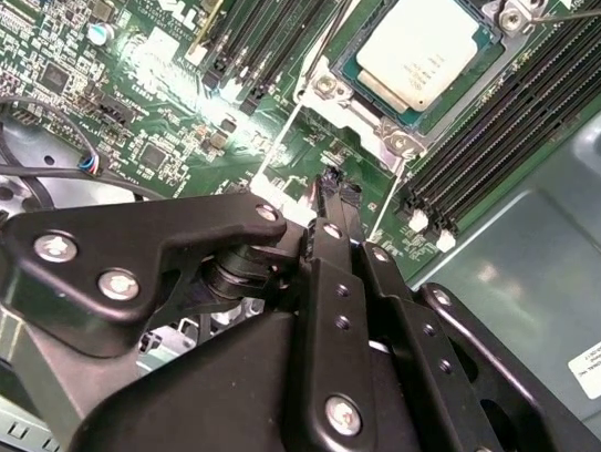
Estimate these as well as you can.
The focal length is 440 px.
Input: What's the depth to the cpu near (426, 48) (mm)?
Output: 193 mm
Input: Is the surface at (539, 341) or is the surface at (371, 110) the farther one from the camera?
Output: the surface at (371, 110)
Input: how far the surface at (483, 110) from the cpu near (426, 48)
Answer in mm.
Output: 45 mm
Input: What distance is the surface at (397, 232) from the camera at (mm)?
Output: 251 mm
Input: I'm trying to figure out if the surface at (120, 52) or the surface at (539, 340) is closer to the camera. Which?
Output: the surface at (539, 340)
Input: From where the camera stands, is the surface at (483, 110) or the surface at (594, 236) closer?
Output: the surface at (594, 236)
